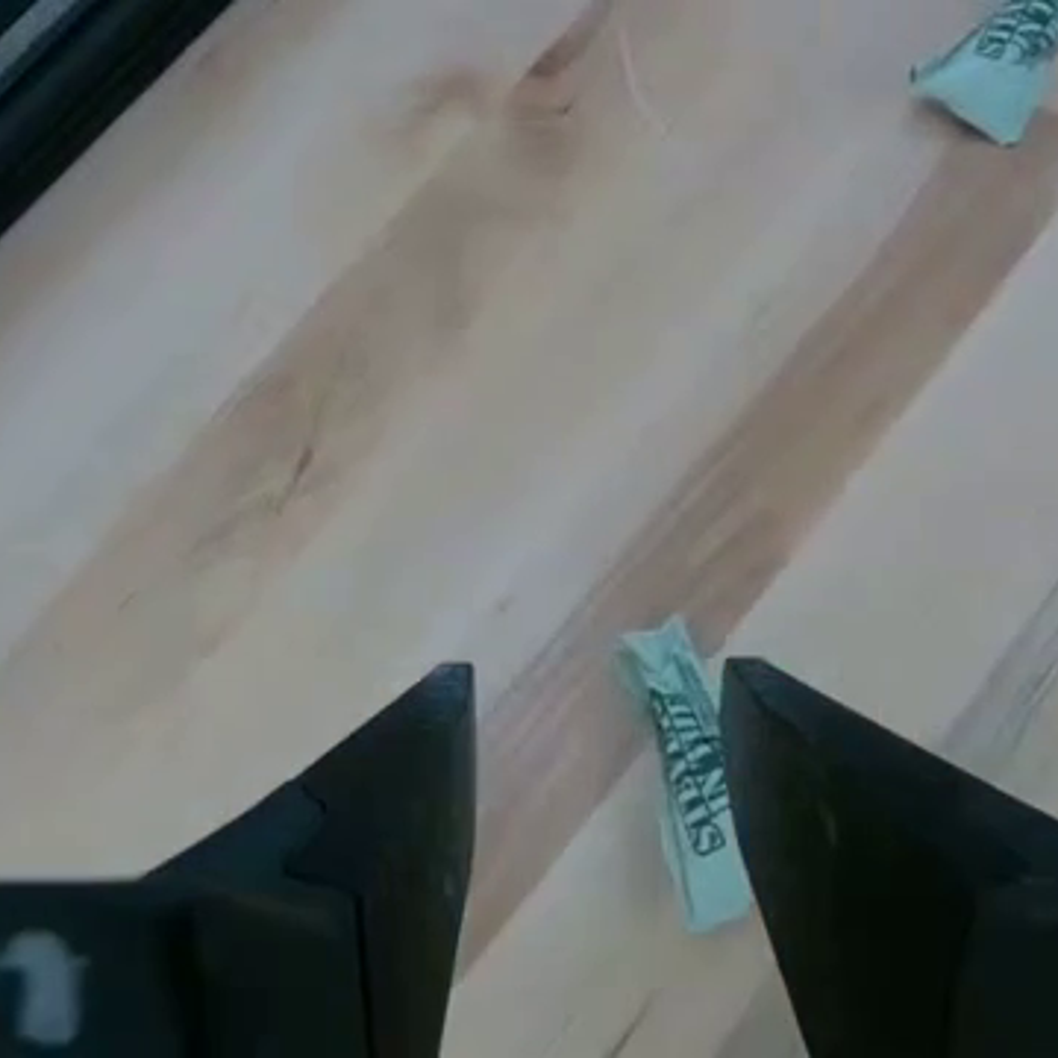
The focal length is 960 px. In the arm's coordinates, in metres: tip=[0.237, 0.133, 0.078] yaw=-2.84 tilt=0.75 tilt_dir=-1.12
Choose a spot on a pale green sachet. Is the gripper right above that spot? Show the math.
Pale green sachet: at (662, 665)
Spot straight below the gripper: (636, 800)
Offset right in the picture ≈ 0.006 m
Offset up in the picture ≈ 0.026 m
Picture right, in the arm's axes = (cos(yaw), sin(yaw)) = (cos(-2.84), sin(-2.84)) = (-0.955, -0.297)
Picture up, in the arm's axes = (-sin(yaw), cos(yaw)) = (0.297, -0.955)
Move = offset right * picture right + offset up * picture up = 0.006 * (-0.955, -0.297) + 0.026 * (0.297, -0.955) = (0.002, -0.027) m
New position = tip + move = (0.237, 0.133) + (0.002, -0.027) = (0.239, 0.106) m
Distance to move = sqrt(0.002^2 + (-0.027)^2) = 0.027 m
Lined up (within 0.02 m)? 0.027 >= 0.02, so no
